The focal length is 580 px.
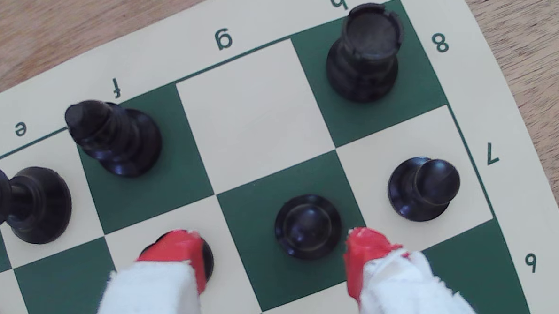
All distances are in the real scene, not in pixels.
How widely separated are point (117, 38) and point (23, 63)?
0.036 metres

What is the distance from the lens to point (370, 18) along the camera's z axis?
0.143m

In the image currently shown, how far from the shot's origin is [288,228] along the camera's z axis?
150 mm

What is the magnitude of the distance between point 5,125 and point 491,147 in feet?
0.516

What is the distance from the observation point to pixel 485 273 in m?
0.161

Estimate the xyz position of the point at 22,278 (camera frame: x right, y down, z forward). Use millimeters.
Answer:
(-84, 41, 168)

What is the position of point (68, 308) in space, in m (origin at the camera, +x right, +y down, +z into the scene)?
(-0.067, 0.048, 0.166)

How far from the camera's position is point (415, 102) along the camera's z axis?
0.170m

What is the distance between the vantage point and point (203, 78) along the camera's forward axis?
0.174 metres

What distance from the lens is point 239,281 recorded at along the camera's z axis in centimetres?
16.5

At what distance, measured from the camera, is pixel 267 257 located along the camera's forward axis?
16.5 centimetres

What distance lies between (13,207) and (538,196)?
0.515 feet

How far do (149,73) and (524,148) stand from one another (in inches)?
4.68

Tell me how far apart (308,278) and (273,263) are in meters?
0.011

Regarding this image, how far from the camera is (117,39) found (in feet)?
0.583

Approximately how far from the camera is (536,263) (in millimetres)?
160

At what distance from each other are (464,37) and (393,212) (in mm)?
60

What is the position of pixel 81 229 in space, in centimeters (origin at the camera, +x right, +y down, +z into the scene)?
(-6.2, 2.3, 16.9)
